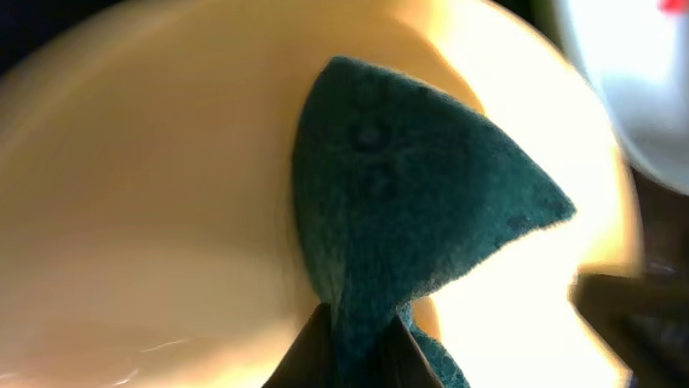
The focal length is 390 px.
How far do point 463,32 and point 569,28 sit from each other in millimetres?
38

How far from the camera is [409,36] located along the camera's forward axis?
10.5cm

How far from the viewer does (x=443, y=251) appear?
0.089 meters

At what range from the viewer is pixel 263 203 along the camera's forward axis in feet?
0.335

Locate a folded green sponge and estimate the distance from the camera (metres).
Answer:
[424, 211], 0.087 metres

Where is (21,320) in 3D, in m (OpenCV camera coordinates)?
(-0.068, 0.027, 0.084)

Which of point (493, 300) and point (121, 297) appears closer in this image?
point (121, 297)

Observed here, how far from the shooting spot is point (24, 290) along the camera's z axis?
8.4 centimetres

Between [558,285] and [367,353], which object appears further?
[558,285]

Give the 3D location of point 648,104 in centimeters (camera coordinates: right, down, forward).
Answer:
(11.4, -3.3, 14.2)

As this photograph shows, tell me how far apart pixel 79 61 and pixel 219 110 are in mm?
29

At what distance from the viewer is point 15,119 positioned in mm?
78

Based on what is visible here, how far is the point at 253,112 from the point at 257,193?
2.0 centimetres

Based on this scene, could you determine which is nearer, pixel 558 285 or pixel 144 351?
pixel 144 351

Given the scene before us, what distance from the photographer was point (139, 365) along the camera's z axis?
9.5 centimetres

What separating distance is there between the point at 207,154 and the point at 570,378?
14.5 centimetres

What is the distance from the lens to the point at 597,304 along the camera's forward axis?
0.131 meters

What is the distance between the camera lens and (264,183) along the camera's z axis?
4.00 inches
